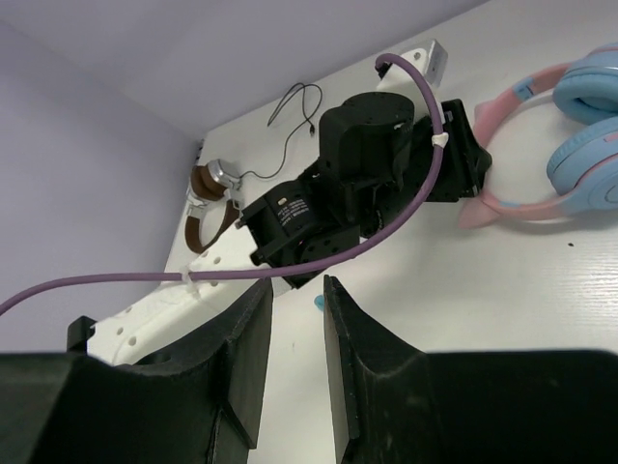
If the two vertical halves of the frame changed places, would the pink cat-ear headband be found to the right of the centre line? Return JSON.
Answer:
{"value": "no"}
If the pink cat ear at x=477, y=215 and the pink cat-ear headband swapped places, would the pink cat ear end up farther right in the picture? Return JSON.
Answer:
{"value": "yes"}
Would packing the pink cat ear away shrink the tally of items left of the gripper in the camera's view? Return JSON.
Answer:
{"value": "no"}
